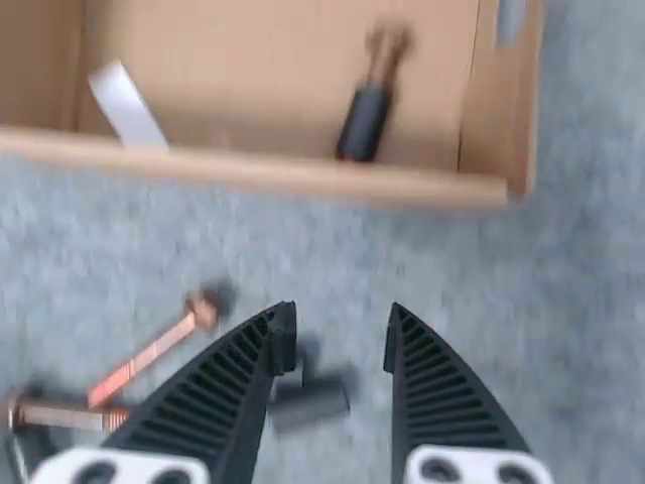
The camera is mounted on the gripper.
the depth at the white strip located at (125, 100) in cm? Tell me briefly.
Depth: 21.5 cm.
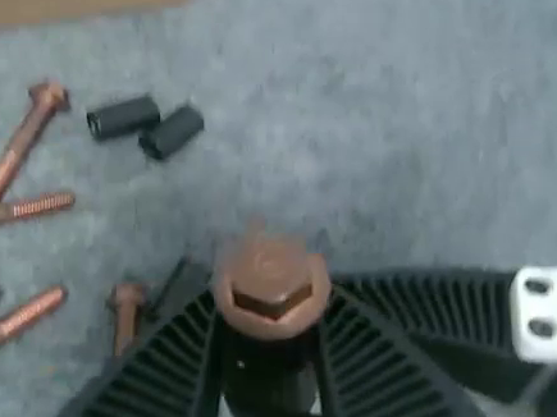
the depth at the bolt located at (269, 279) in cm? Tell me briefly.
Depth: 11.1 cm.
